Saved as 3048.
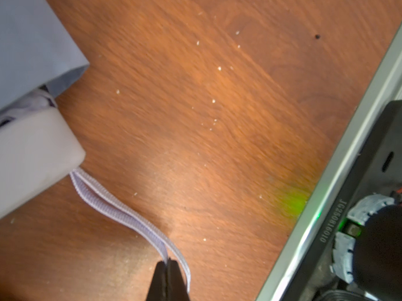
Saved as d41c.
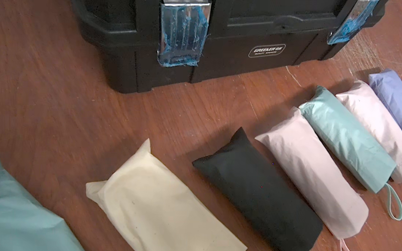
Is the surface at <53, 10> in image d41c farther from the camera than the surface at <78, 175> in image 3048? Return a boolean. true
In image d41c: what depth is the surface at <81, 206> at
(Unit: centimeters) 28.2 cm
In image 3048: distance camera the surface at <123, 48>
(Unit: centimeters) 9.1 cm
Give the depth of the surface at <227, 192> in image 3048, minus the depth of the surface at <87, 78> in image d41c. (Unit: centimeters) -22.3 cm
